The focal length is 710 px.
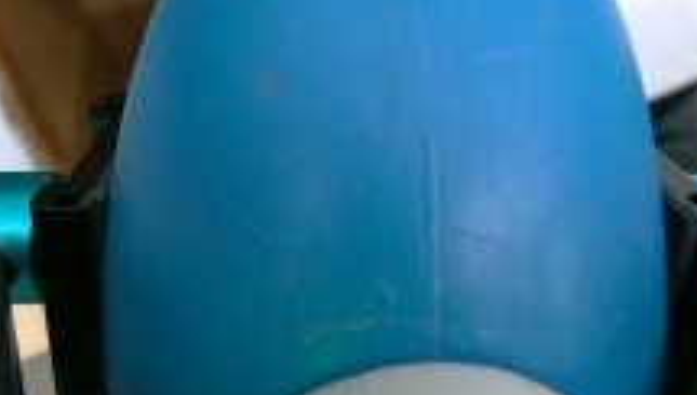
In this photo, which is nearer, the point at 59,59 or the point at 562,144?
the point at 562,144

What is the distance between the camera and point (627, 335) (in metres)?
0.07

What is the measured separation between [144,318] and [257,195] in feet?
0.06

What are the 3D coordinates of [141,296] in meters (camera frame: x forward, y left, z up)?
(0.073, 0.022, -0.010)

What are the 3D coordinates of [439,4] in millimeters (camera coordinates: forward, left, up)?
(73, -9, 20)

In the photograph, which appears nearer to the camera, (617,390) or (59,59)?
(617,390)

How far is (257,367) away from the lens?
0.07 meters

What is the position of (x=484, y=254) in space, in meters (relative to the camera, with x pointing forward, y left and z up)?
(0.067, -0.012, -0.005)

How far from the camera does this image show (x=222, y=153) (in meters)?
0.07

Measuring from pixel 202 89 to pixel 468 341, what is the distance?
0.04 meters

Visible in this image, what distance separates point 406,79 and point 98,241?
0.04 meters

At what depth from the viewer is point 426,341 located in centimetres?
6.5

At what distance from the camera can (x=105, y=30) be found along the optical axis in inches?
15.34

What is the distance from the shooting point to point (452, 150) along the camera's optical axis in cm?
6.9

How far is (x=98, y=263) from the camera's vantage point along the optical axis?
0.268 feet

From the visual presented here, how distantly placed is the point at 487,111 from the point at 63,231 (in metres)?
0.05

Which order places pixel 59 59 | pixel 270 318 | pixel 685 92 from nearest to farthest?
pixel 270 318 → pixel 59 59 → pixel 685 92

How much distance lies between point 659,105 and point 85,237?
1.906 ft

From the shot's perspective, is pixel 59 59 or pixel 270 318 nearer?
pixel 270 318

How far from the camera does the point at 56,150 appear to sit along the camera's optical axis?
0.27 m

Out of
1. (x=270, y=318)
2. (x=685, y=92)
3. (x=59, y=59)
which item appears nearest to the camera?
(x=270, y=318)

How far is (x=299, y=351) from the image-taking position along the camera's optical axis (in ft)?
0.21

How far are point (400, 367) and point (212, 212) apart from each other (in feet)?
0.07
